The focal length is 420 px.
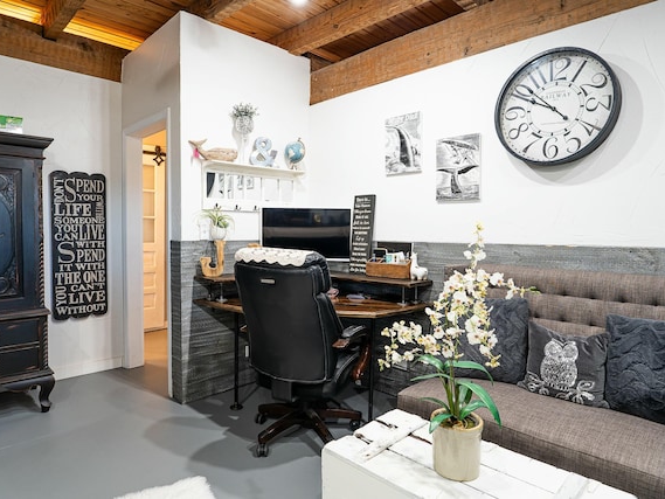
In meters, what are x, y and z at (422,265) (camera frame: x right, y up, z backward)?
(0.68, -0.12, -3.14)

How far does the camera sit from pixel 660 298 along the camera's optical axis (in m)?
2.04

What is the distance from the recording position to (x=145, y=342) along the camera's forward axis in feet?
15.9

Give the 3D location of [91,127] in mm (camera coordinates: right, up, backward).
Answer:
(-2199, 1110, -3783)

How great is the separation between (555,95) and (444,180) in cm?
85

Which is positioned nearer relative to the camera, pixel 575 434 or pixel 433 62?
pixel 575 434

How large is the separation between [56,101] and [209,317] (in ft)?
7.62

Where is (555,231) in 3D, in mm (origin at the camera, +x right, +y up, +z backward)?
(1354, 107, -2525)

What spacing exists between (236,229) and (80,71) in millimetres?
2050

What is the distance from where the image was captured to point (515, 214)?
8.82ft

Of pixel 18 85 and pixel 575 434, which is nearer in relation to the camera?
pixel 575 434

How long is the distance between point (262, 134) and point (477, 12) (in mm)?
1884

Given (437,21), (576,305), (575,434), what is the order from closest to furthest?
(575,434), (576,305), (437,21)

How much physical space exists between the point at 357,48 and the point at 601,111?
7.96 ft

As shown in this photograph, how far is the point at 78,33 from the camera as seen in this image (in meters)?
3.84

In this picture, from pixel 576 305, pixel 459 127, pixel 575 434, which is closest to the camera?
pixel 575 434

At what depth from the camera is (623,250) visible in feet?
7.48

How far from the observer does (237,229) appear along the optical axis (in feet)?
11.4

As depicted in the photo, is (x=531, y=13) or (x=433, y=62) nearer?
(x=531, y=13)

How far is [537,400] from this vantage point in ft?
6.70

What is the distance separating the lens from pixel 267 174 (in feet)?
12.1

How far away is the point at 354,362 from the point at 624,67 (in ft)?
7.28

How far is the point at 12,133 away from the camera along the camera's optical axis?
9.51 feet
